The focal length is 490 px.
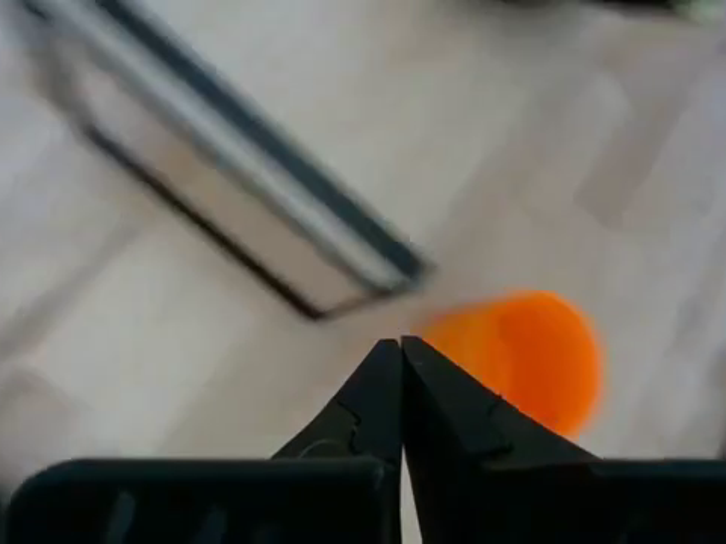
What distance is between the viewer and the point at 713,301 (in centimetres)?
46.2

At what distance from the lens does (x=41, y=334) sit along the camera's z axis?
0.277 meters

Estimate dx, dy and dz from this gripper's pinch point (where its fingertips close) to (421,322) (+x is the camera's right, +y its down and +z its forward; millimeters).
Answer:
(37, 17, 252)

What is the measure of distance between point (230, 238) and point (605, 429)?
1.083ft

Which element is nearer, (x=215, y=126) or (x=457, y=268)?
(x=215, y=126)

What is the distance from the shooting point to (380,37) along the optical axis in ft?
1.287

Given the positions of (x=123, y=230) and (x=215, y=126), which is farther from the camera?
(x=123, y=230)

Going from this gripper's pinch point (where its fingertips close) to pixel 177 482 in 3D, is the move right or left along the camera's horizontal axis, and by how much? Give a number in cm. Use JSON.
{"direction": "left", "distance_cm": 1.8}

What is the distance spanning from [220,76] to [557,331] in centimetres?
28.7

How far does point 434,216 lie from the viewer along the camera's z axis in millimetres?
381

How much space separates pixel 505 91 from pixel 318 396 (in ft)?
0.984

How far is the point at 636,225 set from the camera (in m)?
0.447

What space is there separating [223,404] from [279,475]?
0.293m

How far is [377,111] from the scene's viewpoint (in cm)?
38.0

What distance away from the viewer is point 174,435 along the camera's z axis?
0.293 meters

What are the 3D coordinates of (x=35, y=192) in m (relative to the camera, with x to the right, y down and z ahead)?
(-0.201, -0.049, 0.290)

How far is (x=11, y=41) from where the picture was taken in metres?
0.299

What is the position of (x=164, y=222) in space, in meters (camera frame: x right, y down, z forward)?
(-0.130, -0.032, 0.313)

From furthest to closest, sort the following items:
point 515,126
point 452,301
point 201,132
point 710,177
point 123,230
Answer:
point 710,177 > point 515,126 > point 452,301 > point 123,230 > point 201,132

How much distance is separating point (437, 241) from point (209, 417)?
206 mm

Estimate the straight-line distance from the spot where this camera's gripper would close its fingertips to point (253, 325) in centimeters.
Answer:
22.5

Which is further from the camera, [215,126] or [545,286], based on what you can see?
[545,286]

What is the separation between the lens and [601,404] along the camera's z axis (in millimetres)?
402

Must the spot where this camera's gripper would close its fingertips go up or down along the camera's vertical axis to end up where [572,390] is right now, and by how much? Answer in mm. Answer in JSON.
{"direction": "down", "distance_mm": 54}

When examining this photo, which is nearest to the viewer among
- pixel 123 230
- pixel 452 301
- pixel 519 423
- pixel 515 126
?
pixel 519 423

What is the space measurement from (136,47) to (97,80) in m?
0.179

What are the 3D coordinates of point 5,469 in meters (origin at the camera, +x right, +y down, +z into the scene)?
(-0.198, 0.109, 0.258)
